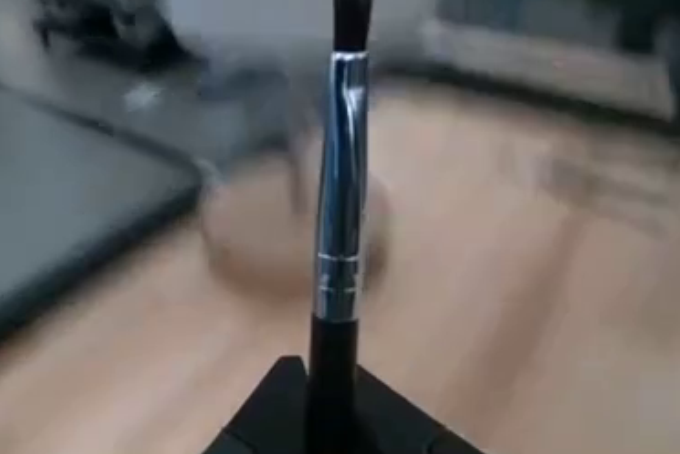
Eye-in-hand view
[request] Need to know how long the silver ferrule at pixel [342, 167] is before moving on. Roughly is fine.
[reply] 4 centimetres or so.
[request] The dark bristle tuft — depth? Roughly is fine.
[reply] It's roughly 8 centimetres from the lens.
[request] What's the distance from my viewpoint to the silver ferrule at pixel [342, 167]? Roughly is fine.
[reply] The camera is 8 centimetres from the silver ferrule at pixel [342, 167].
